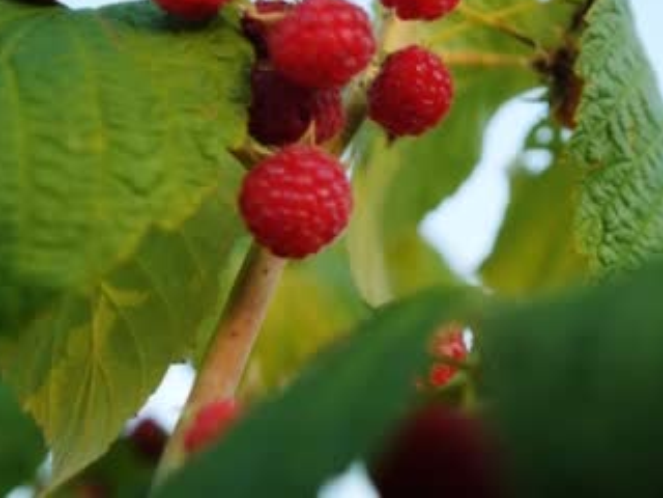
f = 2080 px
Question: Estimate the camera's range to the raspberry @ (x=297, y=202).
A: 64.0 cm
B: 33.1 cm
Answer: B

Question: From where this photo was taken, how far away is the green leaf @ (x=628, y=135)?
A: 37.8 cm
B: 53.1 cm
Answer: A

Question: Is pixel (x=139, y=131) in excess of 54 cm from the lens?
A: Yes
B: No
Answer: B

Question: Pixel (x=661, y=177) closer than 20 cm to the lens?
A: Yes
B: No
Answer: B

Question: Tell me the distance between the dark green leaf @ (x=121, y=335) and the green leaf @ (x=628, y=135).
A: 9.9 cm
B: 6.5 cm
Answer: A

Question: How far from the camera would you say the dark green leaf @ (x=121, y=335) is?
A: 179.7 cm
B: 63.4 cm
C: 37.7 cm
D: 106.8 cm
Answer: C

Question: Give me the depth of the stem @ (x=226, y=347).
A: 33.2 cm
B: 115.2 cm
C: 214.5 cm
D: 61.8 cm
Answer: A

